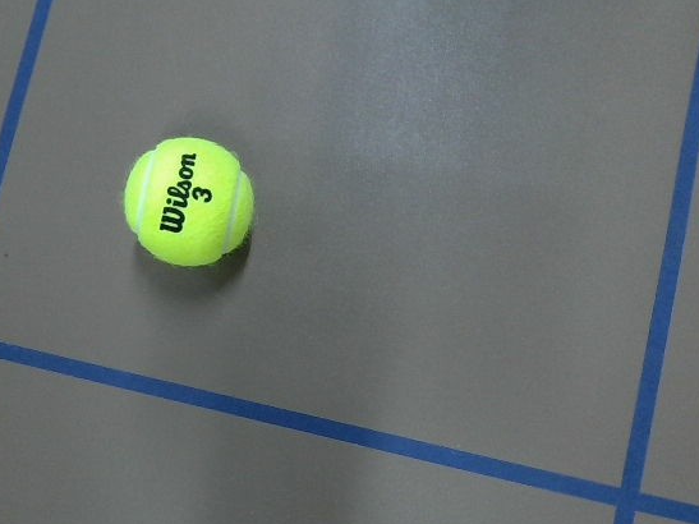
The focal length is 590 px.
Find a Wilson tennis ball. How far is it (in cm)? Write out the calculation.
Location: (189, 194)
Edges: (154, 149), (223, 253)
Apparent span = √((223 - 154)² + (253 - 149)²) = 125 px
Actual span ≈ 6.4 cm
Distance = focal length × actual span / apparent span = 590 × 6.4 / 125 = 30.2 cm
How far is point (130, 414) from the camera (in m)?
0.349
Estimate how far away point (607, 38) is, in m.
0.343
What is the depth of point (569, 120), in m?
0.341
